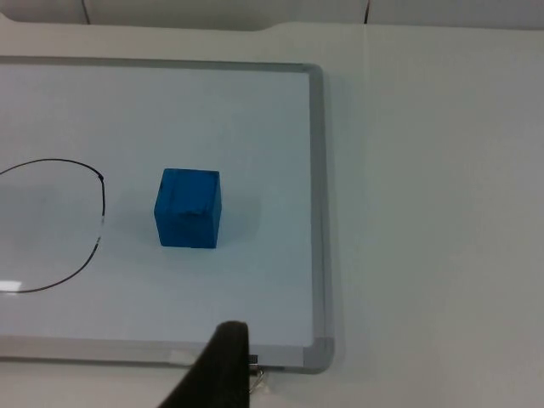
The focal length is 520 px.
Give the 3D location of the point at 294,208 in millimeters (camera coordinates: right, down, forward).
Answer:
(22, -9, 494)

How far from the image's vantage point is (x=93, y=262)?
45.6cm

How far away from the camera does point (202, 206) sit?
0.43 metres

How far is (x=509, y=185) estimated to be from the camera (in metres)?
0.52

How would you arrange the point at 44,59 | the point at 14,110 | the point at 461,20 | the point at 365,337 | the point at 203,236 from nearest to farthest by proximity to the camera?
the point at 365,337
the point at 203,236
the point at 14,110
the point at 44,59
the point at 461,20

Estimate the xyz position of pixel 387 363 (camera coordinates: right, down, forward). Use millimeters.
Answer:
(89, 112, 401)

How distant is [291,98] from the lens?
59.8 cm

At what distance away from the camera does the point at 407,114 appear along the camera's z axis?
1.934ft

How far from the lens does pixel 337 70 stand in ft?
2.11

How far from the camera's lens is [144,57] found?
66.2 cm

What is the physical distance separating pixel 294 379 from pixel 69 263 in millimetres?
219

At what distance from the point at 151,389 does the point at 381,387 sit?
0.17 metres

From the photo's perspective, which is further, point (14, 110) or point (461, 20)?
point (461, 20)

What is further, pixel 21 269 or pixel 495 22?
pixel 495 22

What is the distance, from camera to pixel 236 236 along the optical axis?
47.3 centimetres

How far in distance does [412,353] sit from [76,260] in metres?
0.29

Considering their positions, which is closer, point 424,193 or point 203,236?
point 203,236

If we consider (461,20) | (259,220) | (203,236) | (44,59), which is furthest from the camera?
(461,20)

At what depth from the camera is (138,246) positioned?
1.530ft

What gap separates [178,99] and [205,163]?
0.11 m

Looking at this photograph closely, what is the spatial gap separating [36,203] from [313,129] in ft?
0.95

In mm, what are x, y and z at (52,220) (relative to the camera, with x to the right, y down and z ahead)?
(-203, 2, 485)

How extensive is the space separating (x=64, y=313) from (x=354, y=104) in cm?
38.0
